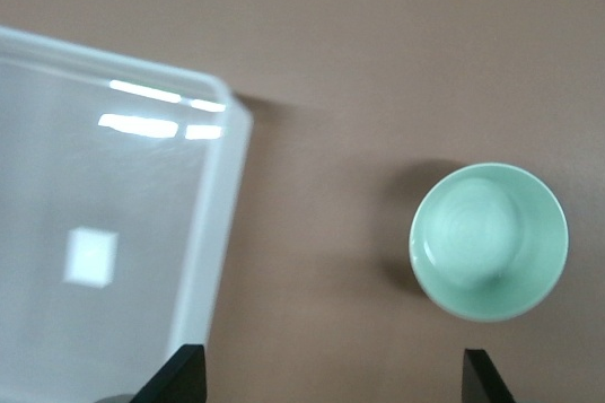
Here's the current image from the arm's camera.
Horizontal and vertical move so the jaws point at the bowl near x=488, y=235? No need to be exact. right 5 inches and up 1 inch
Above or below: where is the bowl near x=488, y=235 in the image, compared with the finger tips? above
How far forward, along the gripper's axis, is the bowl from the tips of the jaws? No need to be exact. 8 inches
